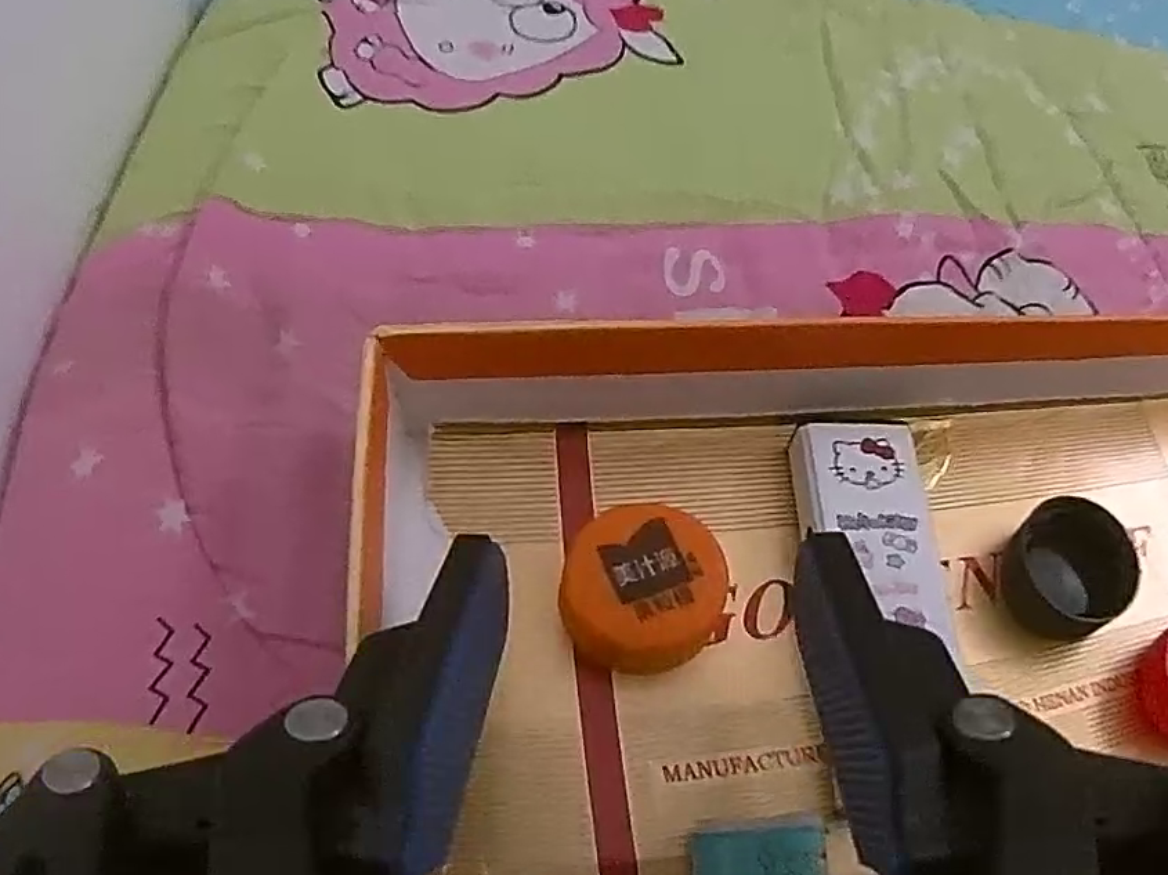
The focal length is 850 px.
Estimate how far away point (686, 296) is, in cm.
20.0
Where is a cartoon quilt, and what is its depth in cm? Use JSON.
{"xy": [524, 54], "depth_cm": 25.3}
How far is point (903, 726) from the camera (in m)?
0.079
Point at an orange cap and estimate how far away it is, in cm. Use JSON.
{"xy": [647, 571], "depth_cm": 14.4}
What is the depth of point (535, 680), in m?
0.141
